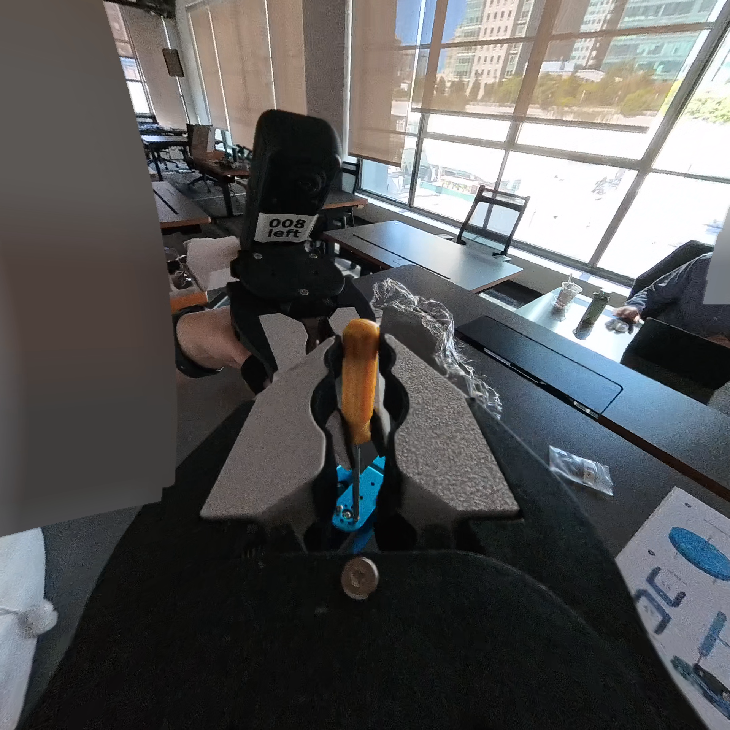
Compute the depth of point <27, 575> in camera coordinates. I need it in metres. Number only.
0.23

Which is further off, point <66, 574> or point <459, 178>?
point <459, 178>

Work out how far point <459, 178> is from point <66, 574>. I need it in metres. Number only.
4.43

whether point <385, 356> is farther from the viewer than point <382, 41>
No.

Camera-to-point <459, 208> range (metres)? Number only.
3.84

